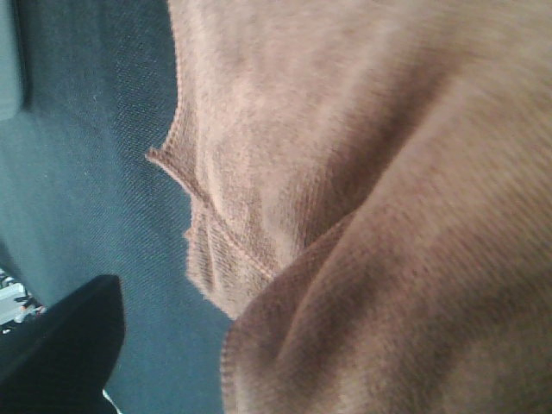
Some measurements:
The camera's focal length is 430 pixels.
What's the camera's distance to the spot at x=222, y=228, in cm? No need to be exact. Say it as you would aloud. fourteen centimetres
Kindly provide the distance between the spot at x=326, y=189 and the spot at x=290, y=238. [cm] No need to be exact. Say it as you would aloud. two centimetres
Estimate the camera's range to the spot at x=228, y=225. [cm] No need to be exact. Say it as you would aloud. fourteen centimetres
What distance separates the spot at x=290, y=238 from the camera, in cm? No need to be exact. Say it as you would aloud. twelve centimetres
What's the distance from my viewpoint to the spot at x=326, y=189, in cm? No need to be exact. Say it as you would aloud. eleven centimetres
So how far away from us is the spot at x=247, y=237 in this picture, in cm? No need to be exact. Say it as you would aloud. fourteen centimetres
